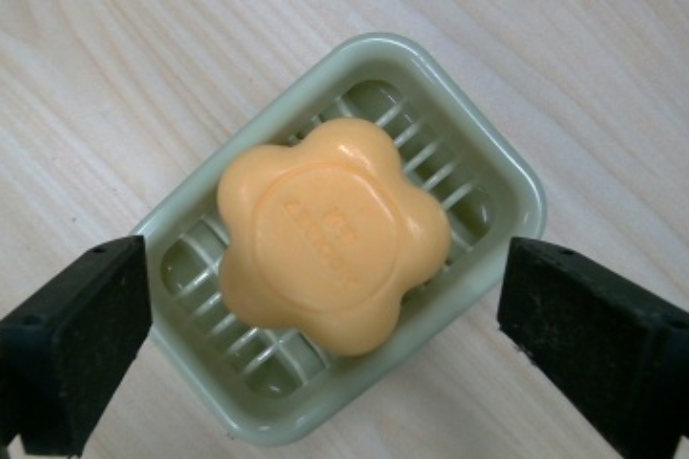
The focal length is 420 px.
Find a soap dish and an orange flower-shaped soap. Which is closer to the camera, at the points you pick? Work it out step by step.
Soap dish: pixel (270, 383), depth ~ 14.2 cm
Orange flower-shaped soap: pixel (341, 232), depth ~ 10.7 cm
Comparison: 10.7 < 14.2
Closer: orange flower-shaped soap
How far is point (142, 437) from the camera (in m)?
0.17
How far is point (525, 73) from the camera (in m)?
0.15
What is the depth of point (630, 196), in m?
0.15
